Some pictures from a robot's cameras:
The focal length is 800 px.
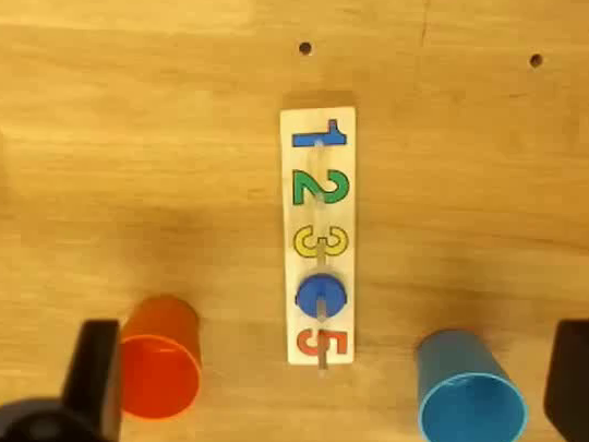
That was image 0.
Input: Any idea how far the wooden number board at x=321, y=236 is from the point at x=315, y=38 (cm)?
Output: ~14.9 centimetres
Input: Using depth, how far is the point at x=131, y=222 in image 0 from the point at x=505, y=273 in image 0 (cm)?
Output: ~29.6 centimetres
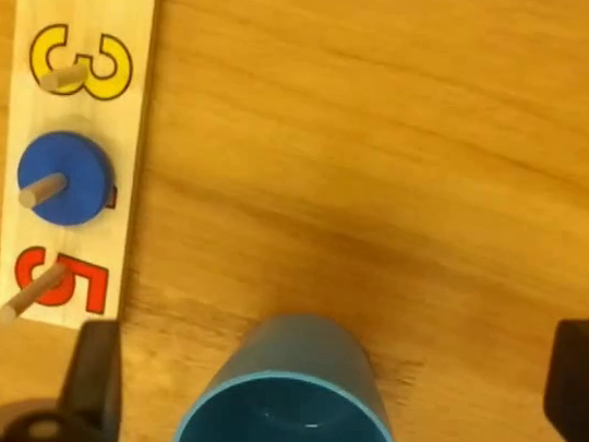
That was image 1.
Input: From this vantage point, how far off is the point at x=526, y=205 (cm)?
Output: ~31.8 centimetres
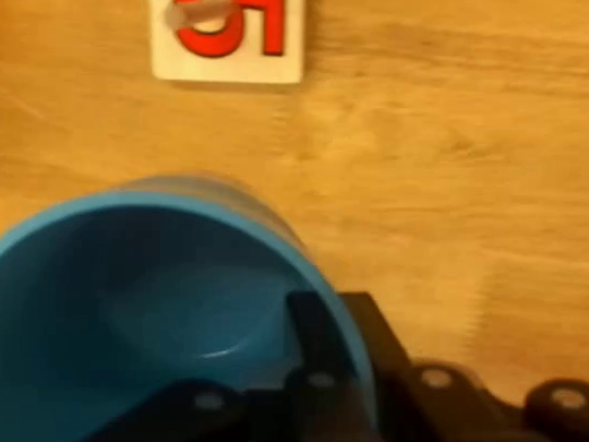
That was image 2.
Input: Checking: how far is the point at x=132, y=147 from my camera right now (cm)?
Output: ~31.5 centimetres
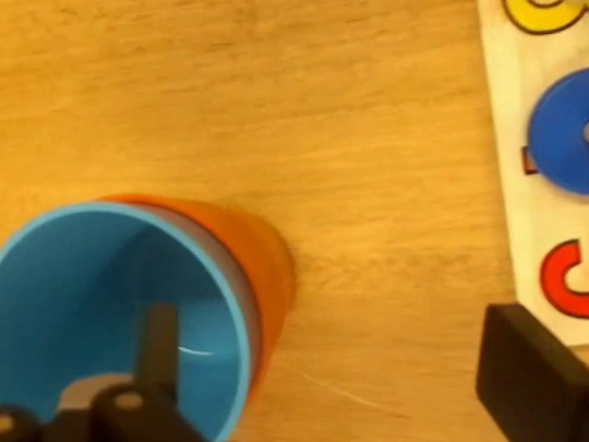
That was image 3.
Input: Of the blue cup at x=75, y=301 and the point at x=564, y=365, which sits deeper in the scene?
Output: The blue cup at x=75, y=301
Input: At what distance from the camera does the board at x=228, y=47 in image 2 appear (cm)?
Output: ~28.4 centimetres
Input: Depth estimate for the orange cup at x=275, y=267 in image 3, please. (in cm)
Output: ~26.9 centimetres
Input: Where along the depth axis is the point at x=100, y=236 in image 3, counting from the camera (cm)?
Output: ~25.5 centimetres
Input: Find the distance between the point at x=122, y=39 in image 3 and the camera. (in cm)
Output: ~30.2 centimetres
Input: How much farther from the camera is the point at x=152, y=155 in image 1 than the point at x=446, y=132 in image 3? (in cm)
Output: 4.4 centimetres
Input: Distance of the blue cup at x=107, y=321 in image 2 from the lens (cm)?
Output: ~19.5 centimetres
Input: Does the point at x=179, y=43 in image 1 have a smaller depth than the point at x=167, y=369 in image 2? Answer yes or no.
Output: No
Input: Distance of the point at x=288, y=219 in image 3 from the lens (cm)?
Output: ~29.6 centimetres
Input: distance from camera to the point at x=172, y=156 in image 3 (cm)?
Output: ~30.3 centimetres
